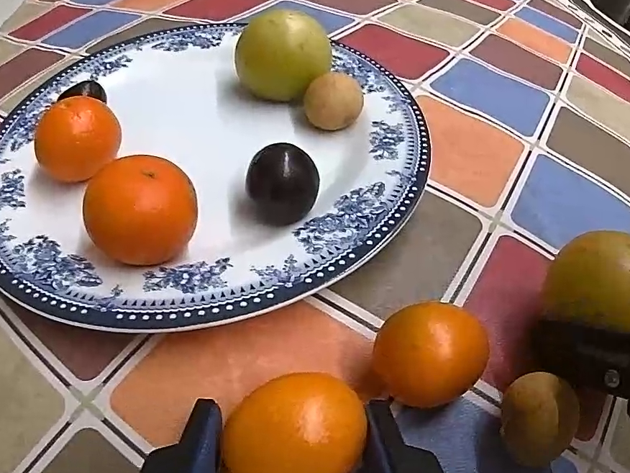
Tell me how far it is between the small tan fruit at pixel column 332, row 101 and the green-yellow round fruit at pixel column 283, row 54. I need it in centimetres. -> 3.4 cm.
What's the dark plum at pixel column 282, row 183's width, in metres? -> 0.027 m.
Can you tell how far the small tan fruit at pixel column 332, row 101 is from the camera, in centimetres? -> 18.5 cm.
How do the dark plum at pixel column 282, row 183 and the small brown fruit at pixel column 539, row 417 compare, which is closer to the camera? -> The small brown fruit.
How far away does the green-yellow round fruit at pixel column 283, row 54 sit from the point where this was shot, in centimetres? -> 18.5 cm.
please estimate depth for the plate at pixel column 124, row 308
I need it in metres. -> 0.134 m.
